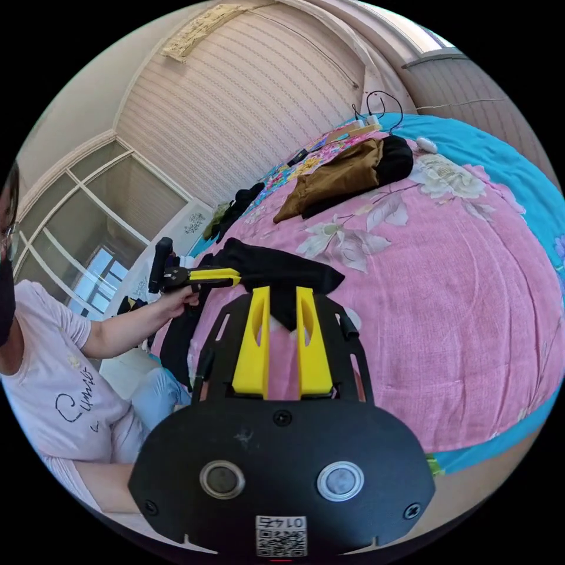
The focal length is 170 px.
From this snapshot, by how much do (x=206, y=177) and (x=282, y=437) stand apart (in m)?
2.343

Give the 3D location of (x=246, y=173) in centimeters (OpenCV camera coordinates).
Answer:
(-42.6, -129.9, 157.8)

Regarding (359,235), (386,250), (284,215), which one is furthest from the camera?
(284,215)

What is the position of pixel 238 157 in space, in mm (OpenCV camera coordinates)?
(-491, -1417, 1421)

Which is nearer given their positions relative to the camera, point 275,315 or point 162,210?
point 275,315

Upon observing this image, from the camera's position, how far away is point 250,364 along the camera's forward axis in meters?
0.067

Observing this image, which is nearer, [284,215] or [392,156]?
[392,156]

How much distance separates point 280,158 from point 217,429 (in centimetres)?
193.8

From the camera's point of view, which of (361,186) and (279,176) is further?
(279,176)

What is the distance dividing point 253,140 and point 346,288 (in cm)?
187.4

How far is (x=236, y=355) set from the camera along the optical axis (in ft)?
0.231

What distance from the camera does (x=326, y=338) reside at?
7.9 centimetres

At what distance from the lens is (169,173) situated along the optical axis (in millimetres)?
1580

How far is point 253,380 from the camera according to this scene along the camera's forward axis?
61 millimetres

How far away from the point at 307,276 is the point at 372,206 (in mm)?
155

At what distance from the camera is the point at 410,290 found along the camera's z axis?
12.2cm

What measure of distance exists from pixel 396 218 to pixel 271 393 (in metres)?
0.263

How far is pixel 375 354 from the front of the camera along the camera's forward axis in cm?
11.6

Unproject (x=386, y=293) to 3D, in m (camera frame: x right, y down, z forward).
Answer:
(0.097, 0.005, 0.138)

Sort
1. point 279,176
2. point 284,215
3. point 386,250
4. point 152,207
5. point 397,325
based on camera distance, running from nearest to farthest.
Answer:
point 397,325 → point 386,250 → point 284,215 → point 279,176 → point 152,207

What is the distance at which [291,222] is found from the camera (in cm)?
38.6

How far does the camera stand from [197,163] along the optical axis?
4.861 ft

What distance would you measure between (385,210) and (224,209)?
1.517 m
